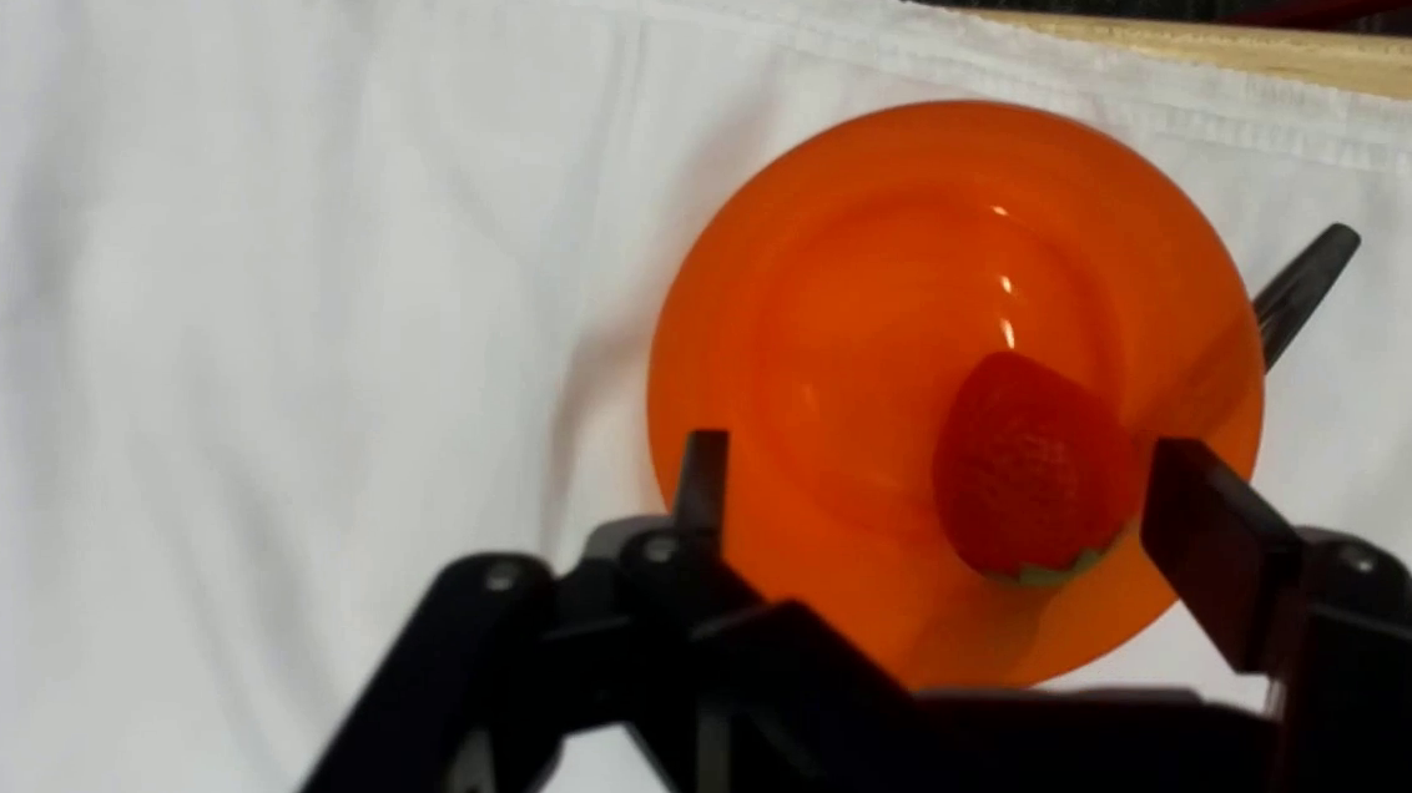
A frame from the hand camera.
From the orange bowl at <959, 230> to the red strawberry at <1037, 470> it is 5 centimetres.
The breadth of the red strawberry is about 4 centimetres.
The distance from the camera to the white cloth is 22 centimetres.
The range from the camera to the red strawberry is 18 centimetres.
